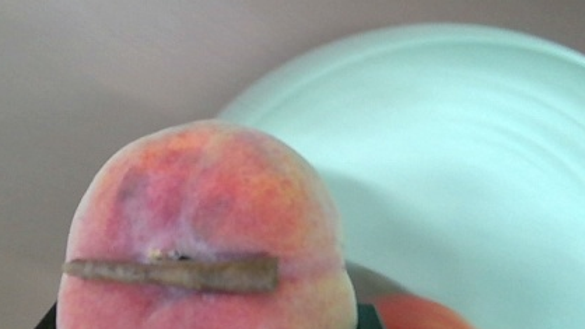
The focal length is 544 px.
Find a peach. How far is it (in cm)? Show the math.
Location: (203, 278)
Edge pixels: (57, 320), (342, 260)
Apparent size = sqrt((342 - 57)^2 + (320 - 260)^2) = 291 px
True size: about 7.1 cm
Distance from the camera = focal length * true size / apparent size = 544 * 7.1 / 291 = 13.3 cm
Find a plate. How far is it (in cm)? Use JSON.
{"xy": [502, 152], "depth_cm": 22.4}
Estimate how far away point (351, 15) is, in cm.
23.2
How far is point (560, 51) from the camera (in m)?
0.221
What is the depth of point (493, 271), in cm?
22.6
